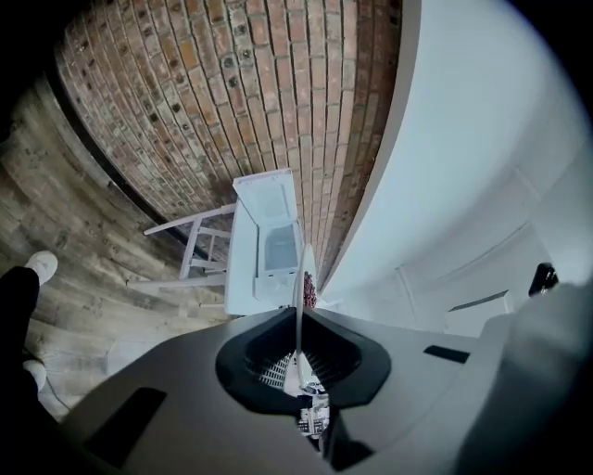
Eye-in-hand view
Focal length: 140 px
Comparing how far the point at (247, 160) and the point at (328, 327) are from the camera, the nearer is the point at (328, 327).
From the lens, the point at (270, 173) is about 517 millimeters away.
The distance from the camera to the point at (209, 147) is 497 millimeters.
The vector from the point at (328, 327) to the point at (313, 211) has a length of 929 millimeters.
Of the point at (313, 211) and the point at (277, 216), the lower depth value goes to the point at (277, 216).
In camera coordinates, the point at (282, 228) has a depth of 843 millimeters.
